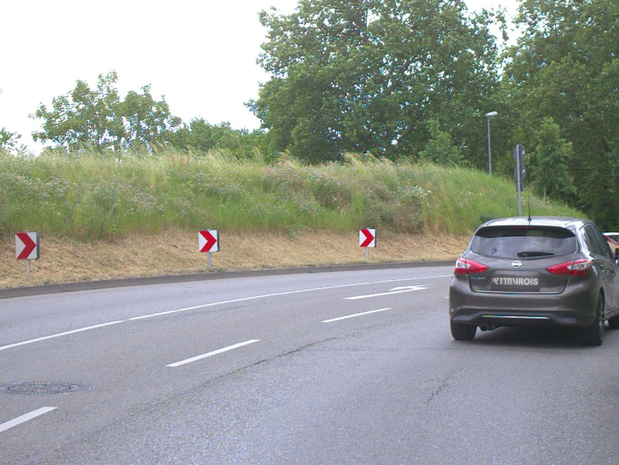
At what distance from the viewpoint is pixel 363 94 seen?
69.6m

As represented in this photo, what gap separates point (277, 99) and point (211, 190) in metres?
34.8

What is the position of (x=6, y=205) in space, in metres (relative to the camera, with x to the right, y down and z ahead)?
(-6.60, -0.58, 29.48)

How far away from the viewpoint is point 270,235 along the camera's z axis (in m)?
37.8

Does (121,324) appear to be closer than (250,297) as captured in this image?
Yes

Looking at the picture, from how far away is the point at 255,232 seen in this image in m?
37.2

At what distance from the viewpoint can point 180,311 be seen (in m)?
20.5

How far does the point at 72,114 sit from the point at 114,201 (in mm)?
30122

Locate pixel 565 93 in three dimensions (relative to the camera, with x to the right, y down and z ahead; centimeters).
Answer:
(1490, -801, 7924)

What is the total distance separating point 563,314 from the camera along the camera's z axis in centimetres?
1502

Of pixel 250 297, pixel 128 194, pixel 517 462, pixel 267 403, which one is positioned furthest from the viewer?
pixel 128 194

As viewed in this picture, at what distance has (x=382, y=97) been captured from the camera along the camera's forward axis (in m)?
69.4

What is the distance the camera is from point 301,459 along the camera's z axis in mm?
8456

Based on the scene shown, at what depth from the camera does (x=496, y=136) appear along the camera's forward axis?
243 ft

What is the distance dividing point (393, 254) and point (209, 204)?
6619mm

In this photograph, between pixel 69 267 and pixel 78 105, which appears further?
pixel 78 105

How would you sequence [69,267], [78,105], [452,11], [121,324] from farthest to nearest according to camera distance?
[452,11], [78,105], [69,267], [121,324]

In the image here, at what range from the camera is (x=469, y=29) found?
2820 inches

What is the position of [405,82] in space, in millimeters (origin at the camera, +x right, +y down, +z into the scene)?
(5328, -8303, 75651)

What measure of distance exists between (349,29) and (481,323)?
59.0m

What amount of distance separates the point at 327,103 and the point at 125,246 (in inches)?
1540

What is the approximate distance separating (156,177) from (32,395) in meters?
25.9

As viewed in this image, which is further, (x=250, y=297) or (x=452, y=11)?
(x=452, y=11)
